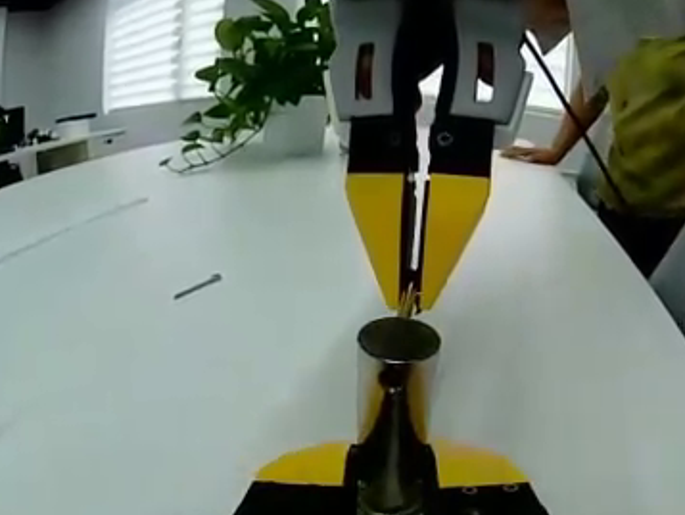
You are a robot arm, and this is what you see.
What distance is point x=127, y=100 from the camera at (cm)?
Around 324.6 centimetres.
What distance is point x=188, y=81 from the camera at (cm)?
Around 293.3 centimetres.
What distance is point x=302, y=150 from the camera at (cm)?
Around 81.9 centimetres.
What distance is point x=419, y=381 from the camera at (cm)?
Around 9.3 centimetres.
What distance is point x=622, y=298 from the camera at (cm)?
Around 23.8 centimetres.
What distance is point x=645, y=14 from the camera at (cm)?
Around 15.6 centimetres.
